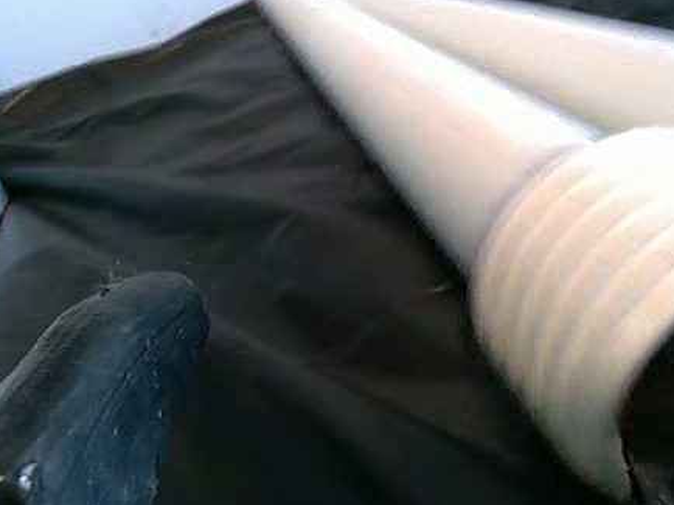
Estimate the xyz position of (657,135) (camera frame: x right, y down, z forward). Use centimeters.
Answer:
(4.7, -1.7, 9.1)

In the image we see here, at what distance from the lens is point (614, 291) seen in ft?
0.237

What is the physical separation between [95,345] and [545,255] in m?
0.058

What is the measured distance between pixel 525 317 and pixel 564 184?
0.065ft

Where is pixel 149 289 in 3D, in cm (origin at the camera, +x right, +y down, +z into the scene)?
(-2.6, 0.5, 8.5)

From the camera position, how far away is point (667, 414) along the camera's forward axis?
2.78 inches

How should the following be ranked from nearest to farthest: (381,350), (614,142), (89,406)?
(89,406) < (614,142) < (381,350)

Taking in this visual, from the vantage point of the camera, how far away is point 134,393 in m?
0.072

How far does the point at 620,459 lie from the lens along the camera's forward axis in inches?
3.04

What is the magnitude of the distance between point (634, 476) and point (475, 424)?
3.2cm

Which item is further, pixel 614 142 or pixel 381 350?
pixel 381 350

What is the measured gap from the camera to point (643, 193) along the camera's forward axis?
7.8 centimetres

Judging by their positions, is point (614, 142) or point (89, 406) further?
point (614, 142)

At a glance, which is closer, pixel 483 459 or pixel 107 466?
pixel 107 466

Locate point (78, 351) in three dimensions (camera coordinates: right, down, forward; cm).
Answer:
(-2.8, 1.1, 6.9)

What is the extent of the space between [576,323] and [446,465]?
38 millimetres

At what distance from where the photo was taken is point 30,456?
5.8 cm

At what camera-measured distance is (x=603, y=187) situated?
0.270ft

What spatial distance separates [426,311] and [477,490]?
0.143 feet

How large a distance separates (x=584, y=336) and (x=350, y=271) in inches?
3.23

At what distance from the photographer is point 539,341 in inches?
3.21

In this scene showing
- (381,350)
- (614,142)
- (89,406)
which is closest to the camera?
(89,406)

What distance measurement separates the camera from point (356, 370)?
125 millimetres
